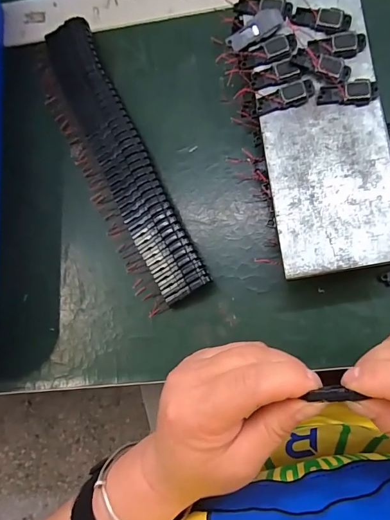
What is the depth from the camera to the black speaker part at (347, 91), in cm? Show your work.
Edge pixels: (317, 94), (378, 94)
Real size across the line of sight ≈ 4.0 cm
Size in pixels = 378 - 317 = 61 px
Focal length ≈ 370 px
Distance = focal length × real size / size in pixels = 370 × 4.0 / 61 = 24.3 cm
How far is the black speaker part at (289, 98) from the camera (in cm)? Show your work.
Edge pixels: (256, 107), (314, 88)
Real size across the line of sight ≈ 4.1 cm
Size in pixels = √((314 - 256)² + (107 - 88)²) = 61 px
Distance = focal length × real size / size in pixels = 370 × 4.1 / 61 = 24.9 cm
